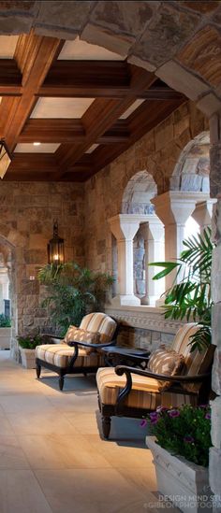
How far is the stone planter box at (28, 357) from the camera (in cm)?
904.7
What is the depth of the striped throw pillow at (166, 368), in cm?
463.7
